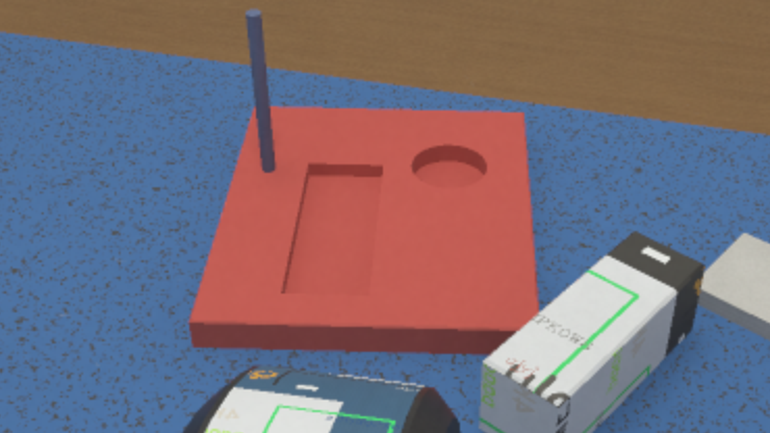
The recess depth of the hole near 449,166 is 0.6 cm.
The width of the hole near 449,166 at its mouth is 2.3 cm.
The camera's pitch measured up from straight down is 52°.
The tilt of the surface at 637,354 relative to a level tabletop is 90°.
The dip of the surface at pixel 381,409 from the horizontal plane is 23°.
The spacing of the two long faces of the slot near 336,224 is 2.3 cm.
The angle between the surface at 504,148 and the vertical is 90°.
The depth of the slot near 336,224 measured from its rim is 0.4 cm.
